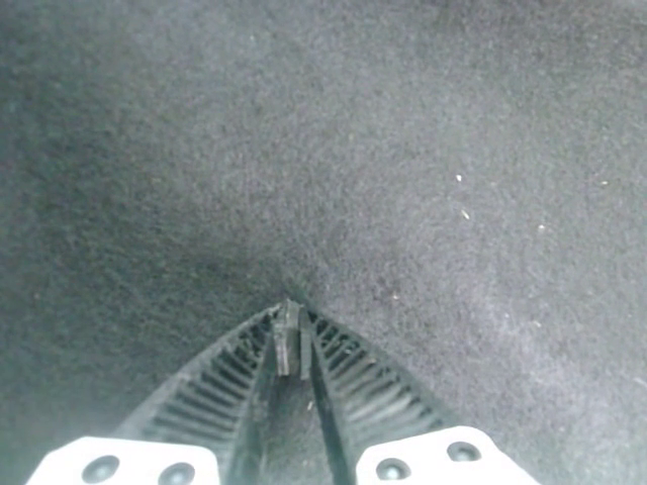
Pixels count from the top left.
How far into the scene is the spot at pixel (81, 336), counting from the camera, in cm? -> 12.1 centimeters
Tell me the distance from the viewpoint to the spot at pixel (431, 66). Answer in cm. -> 14.3 centimeters
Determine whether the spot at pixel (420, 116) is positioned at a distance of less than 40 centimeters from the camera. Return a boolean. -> true
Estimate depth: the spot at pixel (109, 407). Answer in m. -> 0.121 meters
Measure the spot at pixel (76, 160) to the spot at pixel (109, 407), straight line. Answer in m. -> 0.067 meters
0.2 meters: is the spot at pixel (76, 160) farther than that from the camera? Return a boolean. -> false
